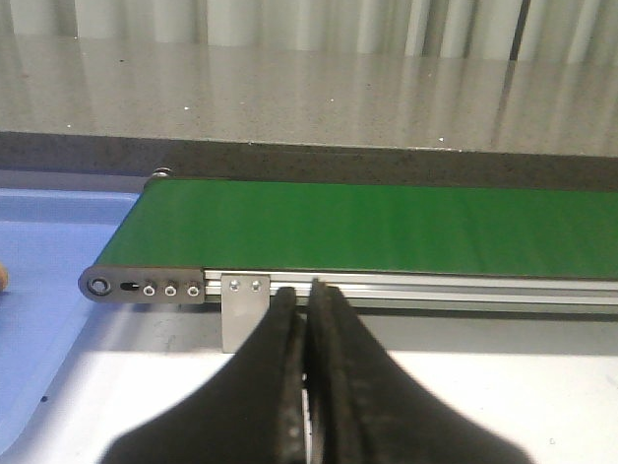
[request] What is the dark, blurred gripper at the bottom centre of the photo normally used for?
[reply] It is normally used for grasping and holding objects.
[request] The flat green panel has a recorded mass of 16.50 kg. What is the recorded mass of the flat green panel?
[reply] The recorded mass of the flat green panel is 16.50 kg.
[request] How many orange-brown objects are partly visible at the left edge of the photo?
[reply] There is one orange-brown object partly visible at the left edge.
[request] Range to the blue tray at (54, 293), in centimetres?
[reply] Approximately 41.0 cm
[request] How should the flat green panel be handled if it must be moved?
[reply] Hold it by its edges and keep it level.
